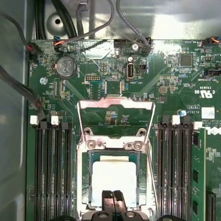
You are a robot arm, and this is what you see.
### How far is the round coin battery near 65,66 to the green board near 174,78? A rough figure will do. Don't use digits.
four inches

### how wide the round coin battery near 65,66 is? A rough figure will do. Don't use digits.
one inch

